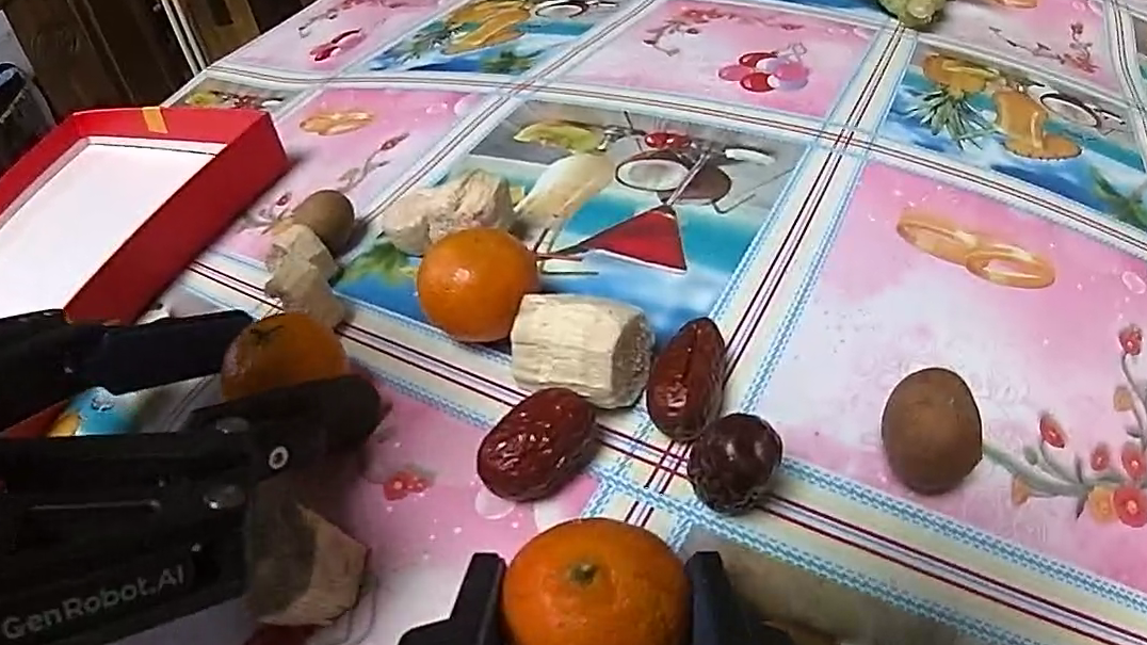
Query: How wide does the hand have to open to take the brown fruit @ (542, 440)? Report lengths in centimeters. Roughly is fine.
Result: About 2 cm, judging by the image.
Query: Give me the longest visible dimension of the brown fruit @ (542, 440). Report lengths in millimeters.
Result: Approximately 28 mm.
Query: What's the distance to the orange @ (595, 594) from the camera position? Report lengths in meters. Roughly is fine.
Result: Around 0.10 m.
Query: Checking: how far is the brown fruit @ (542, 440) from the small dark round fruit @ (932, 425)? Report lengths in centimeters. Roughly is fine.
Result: Estimated: 8 cm.
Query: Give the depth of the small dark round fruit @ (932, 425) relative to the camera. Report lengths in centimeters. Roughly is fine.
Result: I'd say 12 cm.
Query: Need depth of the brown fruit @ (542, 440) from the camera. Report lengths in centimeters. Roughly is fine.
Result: It's 14 cm away.
